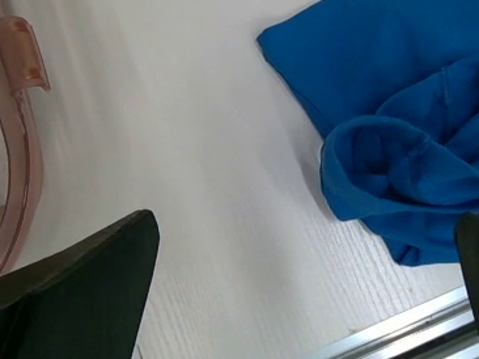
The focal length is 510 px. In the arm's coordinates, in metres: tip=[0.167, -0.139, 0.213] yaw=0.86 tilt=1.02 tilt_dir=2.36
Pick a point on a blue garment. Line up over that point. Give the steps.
Blue garment: pixel (460, 94)
Where the gripper would land: (282, 234)
Offset right in the image ~ 0.118 m
Offset up in the image ~ 0.095 m
Image right, in the arm's axes = (cos(yaw), sin(yaw)) = (cos(0.86), sin(0.86)) = (0.652, 0.758)
Image up, in the arm's axes = (-sin(yaw), cos(yaw)) = (-0.758, 0.652)
Move = offset right * image right + offset up * image up = 0.118 * (0.652, 0.758) + 0.095 * (-0.758, 0.652) = (0.005, 0.151) m
New position = tip + move = (0.167, -0.139) + (0.005, 0.151) = (0.172, 0.012) m
Length of the move = sqrt(0.005**2 + 0.151**2) = 0.151 m
Lined up before moving (within 0.02 m)? 0.151 >= 0.02, so no
